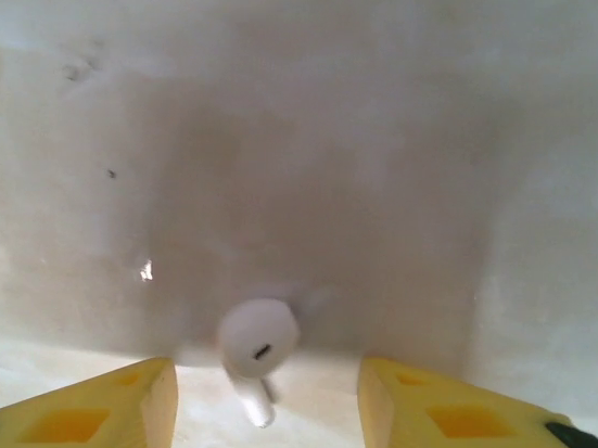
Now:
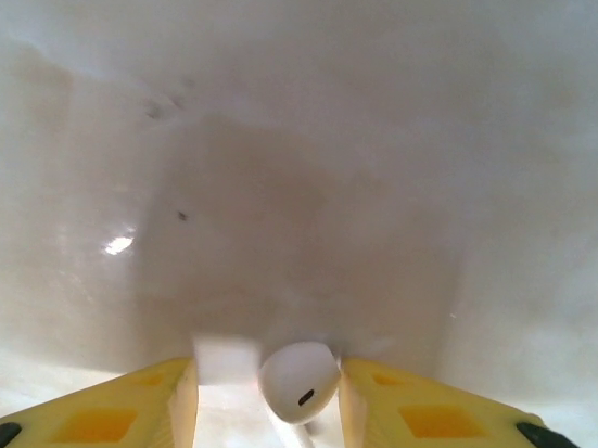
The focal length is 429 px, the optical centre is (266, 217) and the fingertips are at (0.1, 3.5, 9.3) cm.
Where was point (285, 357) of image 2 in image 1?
[238, 314]
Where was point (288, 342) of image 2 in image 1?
[239, 299]
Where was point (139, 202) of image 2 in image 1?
[71, 164]
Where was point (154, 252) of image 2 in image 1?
[91, 213]
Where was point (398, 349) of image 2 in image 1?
[342, 299]
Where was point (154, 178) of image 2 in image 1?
[81, 139]
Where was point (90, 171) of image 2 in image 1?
[25, 139]
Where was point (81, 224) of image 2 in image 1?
[24, 191]
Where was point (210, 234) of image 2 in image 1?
[138, 190]
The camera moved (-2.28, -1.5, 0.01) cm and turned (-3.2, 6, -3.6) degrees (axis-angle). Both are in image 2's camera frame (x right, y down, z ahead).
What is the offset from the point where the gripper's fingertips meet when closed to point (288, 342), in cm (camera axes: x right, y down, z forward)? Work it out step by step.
Same point in image 1: (239, 299)
Lens distortion: small
Without the rotation = (239, 299) rotated by (3.2, -6, 3.6) degrees = (190, 272)
Parallax in x = 190 - 288 = -98 px
Pixels from centre = 190 - 266 = -76 px
Depth = (focal length × move right - pixels from centre × move ahead) / parallax = (429 × (-2.28) - (-76) × 0.01) / (-98) = (-978.12 - (-0.76)) / (-98) = -977.36 / (-98) = 10.0 cm
Right of the camera = (x - centre x) × depth / focal length = (288 - 266) × 10.0 / 429 = 0.5 cm
Down from the camera = (y - centre y) × depth / focal length = (342 - 217) × 10.0 / 429 = 2.9 cm
From the fingertips = (right, down, depth) - fingertips = (0.5, 2.9, 10.0) - (0.1, 3.5, 9.3) = (0.4, -0.6, 0.7) cm
Would closing now pinch that exact spot? maybe
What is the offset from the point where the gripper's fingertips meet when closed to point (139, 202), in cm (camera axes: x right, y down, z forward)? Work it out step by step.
Same point in image 1: (71, 164)
Lens distortion: small
Without the rotation = (71, 164) rotated by (3.2, -6, 3.6) degrees = (16, 121)
Parallax in x = 16 - 139 = -123 px
Pixels from centre = 16 - 266 = -250 px
Depth = (focal length × move right - pixels from centre × move ahead) / parallax = (429 × (-2.28) - (-250) × 0.01) / (-123) = (-978.12 - (-2.5)) / (-123) = -975.62 / (-123) = 7.9 cm
Right of the camera = (x - centre x) × depth / focal length = (139 - 266) × 7.9 / 429 = -2.3 cm
Down from the camera = (y - centre y) × depth / focal length = (202 - 217) × 7.9 / 429 = -0.3 cm
From the fingertips = (right, down, depth) - fingertips = (-2.3, -0.3, 7.9) - (0.1, 3.5, 9.3) = (-2.4, -3.8, -1.4) cm
Would closing now pinch that exact spot? no
